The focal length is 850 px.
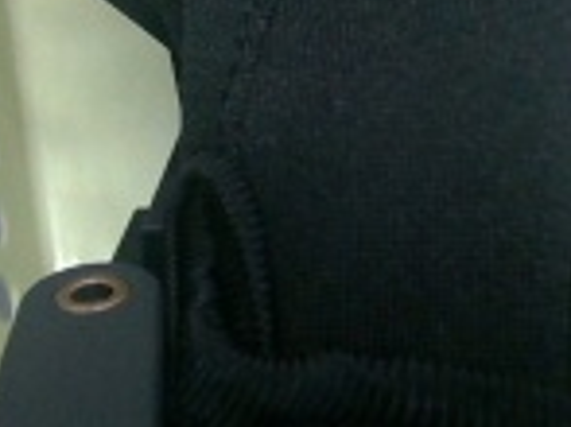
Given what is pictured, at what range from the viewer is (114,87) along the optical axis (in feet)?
0.61

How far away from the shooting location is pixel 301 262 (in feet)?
0.24

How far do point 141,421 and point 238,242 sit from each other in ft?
0.06

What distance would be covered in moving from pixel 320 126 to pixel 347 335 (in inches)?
0.73

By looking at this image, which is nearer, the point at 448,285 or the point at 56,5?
the point at 448,285

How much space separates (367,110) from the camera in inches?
2.91

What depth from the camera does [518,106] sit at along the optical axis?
0.245 ft

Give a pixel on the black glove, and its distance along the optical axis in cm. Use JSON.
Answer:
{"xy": [394, 52], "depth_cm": 7.4}

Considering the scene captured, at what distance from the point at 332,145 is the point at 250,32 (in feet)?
0.04

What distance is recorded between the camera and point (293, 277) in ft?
0.24

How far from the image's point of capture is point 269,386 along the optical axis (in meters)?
0.07

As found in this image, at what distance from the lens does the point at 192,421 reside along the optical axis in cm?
7.0

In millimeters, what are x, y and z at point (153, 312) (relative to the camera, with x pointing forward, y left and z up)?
(75, 11, -9)

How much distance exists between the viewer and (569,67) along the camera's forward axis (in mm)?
77

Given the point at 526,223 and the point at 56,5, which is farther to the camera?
the point at 56,5

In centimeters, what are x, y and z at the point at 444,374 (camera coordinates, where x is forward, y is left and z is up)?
(6.9, -1.3, -1.3)

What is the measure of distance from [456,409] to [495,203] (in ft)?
0.06

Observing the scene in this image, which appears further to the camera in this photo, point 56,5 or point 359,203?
point 56,5
